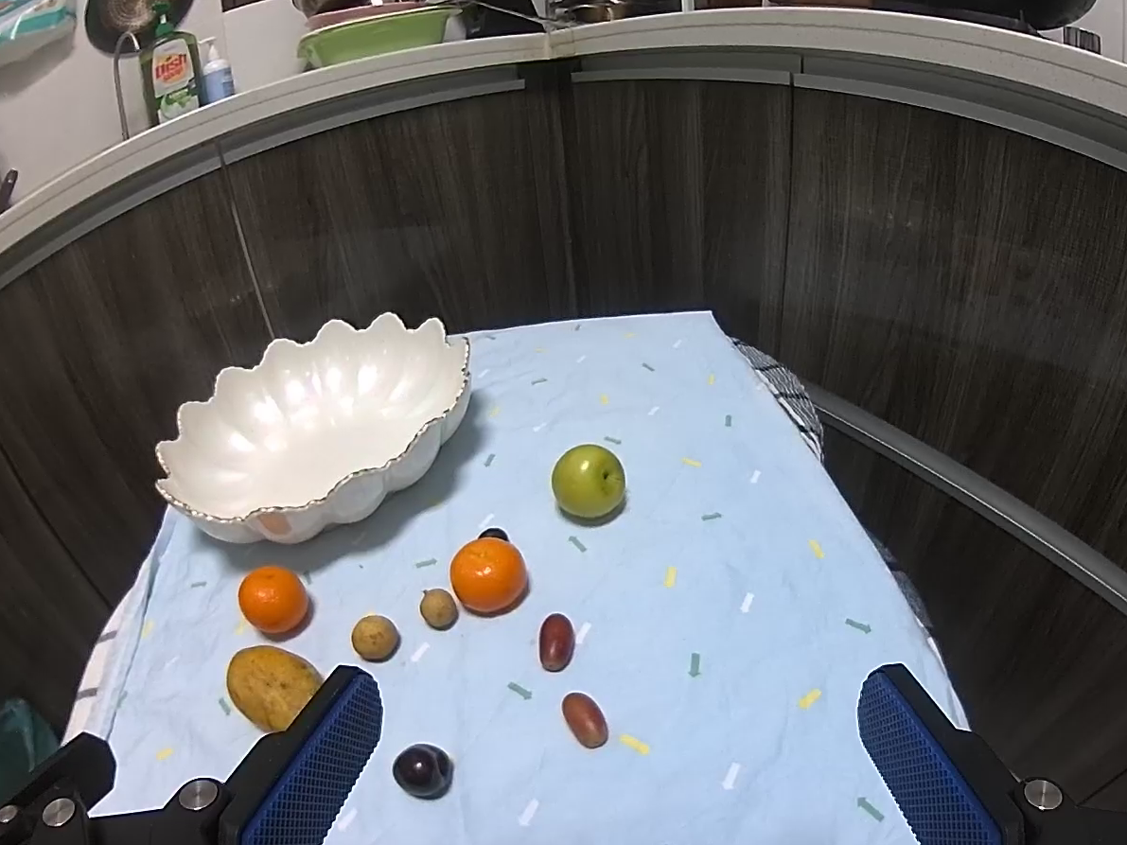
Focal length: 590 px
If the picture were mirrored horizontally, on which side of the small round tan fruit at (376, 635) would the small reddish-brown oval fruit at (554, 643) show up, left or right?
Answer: left
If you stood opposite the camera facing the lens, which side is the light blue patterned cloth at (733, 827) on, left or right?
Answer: left
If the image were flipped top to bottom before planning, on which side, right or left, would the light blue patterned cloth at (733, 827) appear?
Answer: right
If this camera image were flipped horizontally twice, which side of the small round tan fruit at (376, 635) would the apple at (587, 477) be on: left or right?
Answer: right
